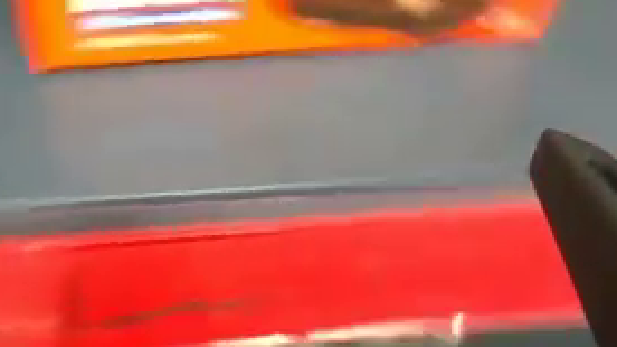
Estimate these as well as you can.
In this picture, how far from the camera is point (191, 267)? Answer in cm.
20.8
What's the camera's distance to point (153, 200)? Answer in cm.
20.4
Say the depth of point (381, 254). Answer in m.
0.221
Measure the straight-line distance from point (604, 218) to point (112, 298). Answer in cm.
14.2
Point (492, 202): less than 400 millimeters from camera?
yes
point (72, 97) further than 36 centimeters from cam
no
